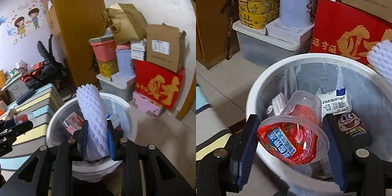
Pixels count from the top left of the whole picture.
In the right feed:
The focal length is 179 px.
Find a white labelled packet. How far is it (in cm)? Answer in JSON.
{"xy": [335, 101], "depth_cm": 30.2}
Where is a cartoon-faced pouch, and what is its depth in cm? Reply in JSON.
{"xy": [351, 127], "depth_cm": 27.5}
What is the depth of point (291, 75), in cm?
32.0
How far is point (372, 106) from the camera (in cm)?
29.9
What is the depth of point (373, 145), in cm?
25.8
